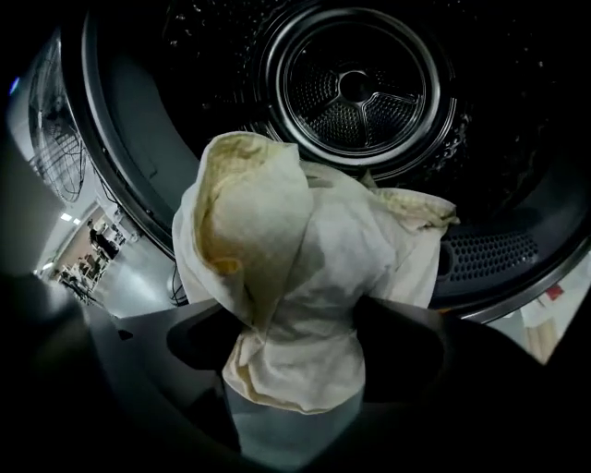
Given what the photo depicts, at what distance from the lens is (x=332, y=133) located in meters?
0.379

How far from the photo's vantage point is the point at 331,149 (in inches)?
15.91

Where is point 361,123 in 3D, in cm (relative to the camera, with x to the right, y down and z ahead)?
(19.3, -32.6, 33.2)

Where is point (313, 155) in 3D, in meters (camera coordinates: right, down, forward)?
(0.052, -0.240, 0.403)

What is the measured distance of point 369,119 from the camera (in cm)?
31.7

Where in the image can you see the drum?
(356,88)

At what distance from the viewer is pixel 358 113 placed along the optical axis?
314 mm

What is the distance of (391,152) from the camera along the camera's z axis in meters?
0.349

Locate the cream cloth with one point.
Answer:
(277, 241)

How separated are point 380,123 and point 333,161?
0.189 meters

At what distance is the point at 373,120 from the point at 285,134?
26.7 cm

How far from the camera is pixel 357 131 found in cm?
35.3

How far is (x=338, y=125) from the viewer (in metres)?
0.356

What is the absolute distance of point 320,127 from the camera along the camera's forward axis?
0.376 m

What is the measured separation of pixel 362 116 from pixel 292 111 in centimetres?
21.0
